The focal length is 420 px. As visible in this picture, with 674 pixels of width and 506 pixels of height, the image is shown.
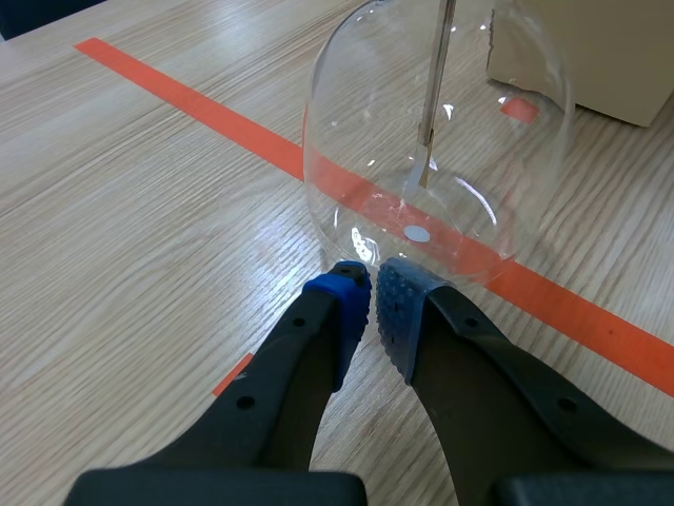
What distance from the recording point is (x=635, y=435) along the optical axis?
0.073 metres

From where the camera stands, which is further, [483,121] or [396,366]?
[483,121]

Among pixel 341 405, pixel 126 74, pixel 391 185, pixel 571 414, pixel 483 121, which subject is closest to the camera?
pixel 571 414

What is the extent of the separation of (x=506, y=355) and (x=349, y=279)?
2.19 inches

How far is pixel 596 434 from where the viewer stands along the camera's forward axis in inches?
2.87

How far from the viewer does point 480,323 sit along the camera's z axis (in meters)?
0.110

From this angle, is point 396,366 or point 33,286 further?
point 33,286

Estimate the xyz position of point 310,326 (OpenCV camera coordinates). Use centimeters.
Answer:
(-0.8, 1.7, 10.9)

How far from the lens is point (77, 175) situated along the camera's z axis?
0.758 feet

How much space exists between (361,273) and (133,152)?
0.175 meters

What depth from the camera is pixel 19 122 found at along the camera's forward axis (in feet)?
0.878

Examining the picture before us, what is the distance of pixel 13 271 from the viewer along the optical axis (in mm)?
192

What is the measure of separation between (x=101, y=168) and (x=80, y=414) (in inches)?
5.66

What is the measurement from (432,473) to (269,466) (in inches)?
3.10

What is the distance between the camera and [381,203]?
19.4cm

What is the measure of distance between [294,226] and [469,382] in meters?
0.119

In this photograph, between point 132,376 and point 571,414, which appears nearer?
point 571,414

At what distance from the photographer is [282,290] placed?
177 mm

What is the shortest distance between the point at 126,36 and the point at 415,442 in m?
0.372

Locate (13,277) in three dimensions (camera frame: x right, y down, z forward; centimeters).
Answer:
(-15.2, 0.8, 18.9)

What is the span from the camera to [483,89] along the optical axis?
0.844ft

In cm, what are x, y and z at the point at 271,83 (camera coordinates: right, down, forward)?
(-4.7, -11.9, 27.7)

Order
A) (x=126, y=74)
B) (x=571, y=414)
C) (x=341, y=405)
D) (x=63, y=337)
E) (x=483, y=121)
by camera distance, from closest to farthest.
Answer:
(x=571, y=414) → (x=341, y=405) → (x=63, y=337) → (x=483, y=121) → (x=126, y=74)
